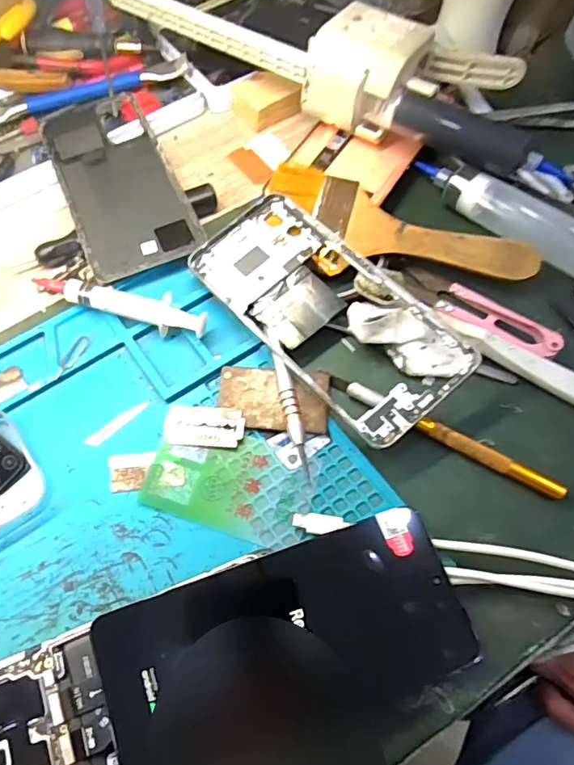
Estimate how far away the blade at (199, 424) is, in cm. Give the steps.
Edge pixels: (163, 424), (244, 429)
True size across the view: about 4.4 cm
Size in the image = sqrt((244 - 163)^2 + (429 - 424)^2) = 81 px
Focal length: about 500 px
Depth = focal length * true size / size in the image = 500 * 4.4 / 81 = 27.2 cm
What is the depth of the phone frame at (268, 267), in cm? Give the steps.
Edge pixels: (235, 219), (433, 409)
True size across the view: about 15.7 cm
Size in the image = sqrt((433 - 235)^2 + (409 - 219)^2) = 274 px
Depth = focal length * true size / size in the image = 500 * 15.7 / 274 = 28.6 cm
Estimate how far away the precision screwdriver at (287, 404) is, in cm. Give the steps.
Edge pixels: (274, 334), (307, 479)
True size across the view: about 8.2 cm
Size in the image = sqrt((307 - 274)^2 + (479 - 334)^2) = 149 px
Depth = focal length * true size / size in the image = 500 * 8.2 / 149 = 27.5 cm
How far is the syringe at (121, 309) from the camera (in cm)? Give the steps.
Edge pixels: (36, 278), (205, 330)
True size across the view: about 10.6 cm
Size in the image = sqrt((205 - 36)^2 + (330 - 278)^2) = 177 px
Depth = focal length * true size / size in the image = 500 * 10.6 / 177 = 29.9 cm
